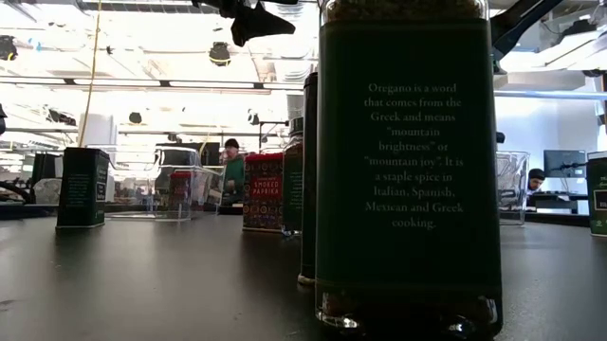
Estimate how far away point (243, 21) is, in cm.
46.8
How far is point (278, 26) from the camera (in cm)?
46.1
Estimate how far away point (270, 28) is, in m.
0.461
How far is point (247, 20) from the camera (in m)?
0.469
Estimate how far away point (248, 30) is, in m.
0.462
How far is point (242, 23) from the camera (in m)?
0.467
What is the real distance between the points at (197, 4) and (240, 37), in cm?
7.3
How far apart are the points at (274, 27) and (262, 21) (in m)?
0.022
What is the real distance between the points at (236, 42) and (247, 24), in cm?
4.1
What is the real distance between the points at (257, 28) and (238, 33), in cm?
3.7
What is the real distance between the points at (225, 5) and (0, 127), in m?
0.339
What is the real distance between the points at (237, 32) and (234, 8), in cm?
4.2
